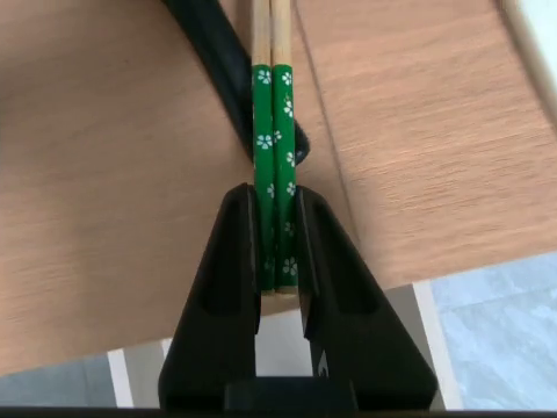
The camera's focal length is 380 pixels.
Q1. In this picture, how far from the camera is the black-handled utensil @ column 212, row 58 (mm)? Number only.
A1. 143

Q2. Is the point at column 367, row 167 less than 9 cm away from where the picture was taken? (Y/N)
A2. N

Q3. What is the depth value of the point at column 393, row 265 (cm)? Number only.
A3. 15.6

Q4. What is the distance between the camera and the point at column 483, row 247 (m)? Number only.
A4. 0.157

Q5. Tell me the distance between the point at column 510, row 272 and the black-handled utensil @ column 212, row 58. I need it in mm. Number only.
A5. 942

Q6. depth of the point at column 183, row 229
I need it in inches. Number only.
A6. 6.1

